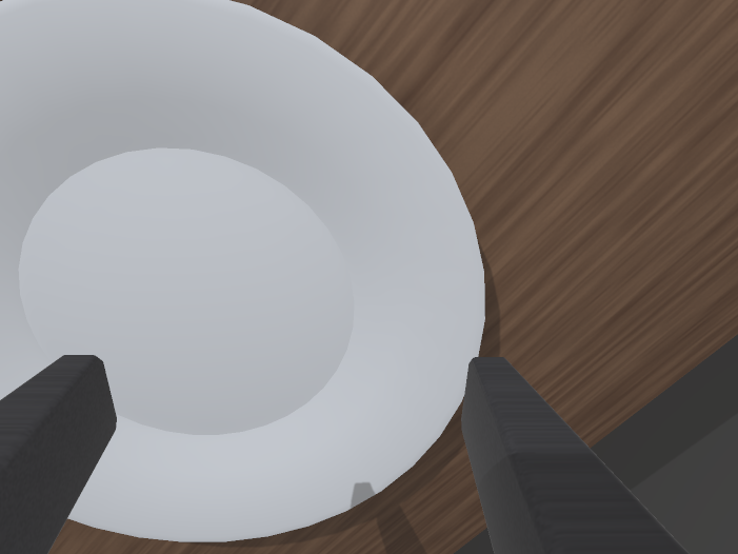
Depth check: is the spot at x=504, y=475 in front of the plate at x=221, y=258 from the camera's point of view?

Yep

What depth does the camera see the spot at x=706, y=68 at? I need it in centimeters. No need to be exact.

Around 17 centimeters

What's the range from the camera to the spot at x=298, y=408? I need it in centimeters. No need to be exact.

Around 21 centimeters

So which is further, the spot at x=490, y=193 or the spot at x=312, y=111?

The spot at x=490, y=193

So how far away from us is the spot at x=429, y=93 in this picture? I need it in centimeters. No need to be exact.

Around 17 centimeters

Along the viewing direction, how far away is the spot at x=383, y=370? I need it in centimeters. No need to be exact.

Around 20 centimeters

